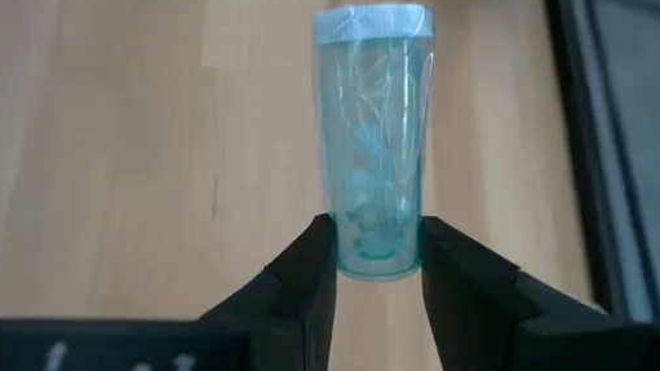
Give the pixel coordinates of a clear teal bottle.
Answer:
(372, 136)

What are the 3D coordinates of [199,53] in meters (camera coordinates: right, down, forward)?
(-0.095, -0.097, 0.302)

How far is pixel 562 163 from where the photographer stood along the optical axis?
39.2 centimetres

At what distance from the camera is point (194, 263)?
10.44 inches

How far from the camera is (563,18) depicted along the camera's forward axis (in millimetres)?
438

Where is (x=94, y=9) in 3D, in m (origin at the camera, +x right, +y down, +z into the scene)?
(-0.164, -0.122, 0.285)

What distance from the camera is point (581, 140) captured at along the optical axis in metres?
0.393

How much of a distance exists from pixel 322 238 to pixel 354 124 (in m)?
0.027

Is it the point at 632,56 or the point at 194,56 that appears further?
the point at 632,56

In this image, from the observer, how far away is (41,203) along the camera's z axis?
246 mm

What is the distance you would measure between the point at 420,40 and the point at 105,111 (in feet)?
0.808

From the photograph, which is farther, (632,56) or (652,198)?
(632,56)

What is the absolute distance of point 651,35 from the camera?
2.046 metres

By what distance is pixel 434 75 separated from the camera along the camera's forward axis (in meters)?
0.369

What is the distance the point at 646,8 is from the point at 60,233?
274.8cm

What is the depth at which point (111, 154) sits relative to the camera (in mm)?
265

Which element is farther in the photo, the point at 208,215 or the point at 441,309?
the point at 208,215

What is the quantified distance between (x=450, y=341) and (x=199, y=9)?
12.07 inches
